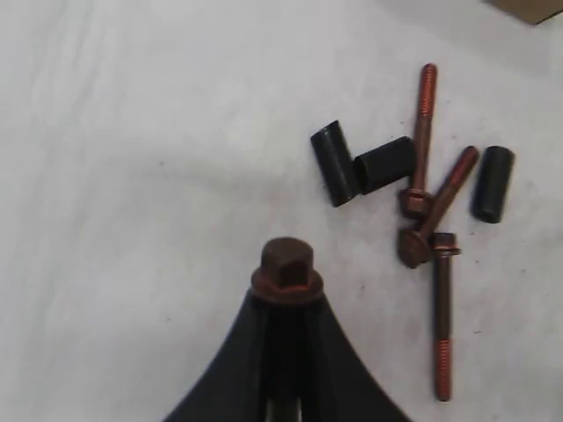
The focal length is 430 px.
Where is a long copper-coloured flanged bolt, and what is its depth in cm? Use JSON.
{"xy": [444, 242], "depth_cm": 22.4}
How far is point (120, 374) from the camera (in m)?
0.19
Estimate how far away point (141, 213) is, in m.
0.20
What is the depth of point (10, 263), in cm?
18.5
